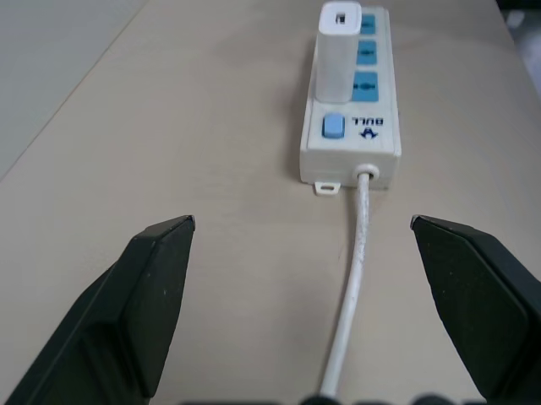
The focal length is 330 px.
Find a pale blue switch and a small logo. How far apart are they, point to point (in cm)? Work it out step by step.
Pale blue switch: at (333, 120), depth ≈ 19.6 cm
Small logo: at (367, 134), depth ≈ 19.2 cm
Offset across the image ≈ 2.1 cm
Depth offset = 19.6 − 19.2 = 0.4 cm
Total distance = √(offset across the image² + depth offset²) = √(2.1² + 0.4²) = 2.1 cm
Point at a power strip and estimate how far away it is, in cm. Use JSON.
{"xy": [350, 138], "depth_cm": 19.1}
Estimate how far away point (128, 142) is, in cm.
25.4
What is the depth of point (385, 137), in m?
0.190
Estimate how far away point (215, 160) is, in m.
0.237
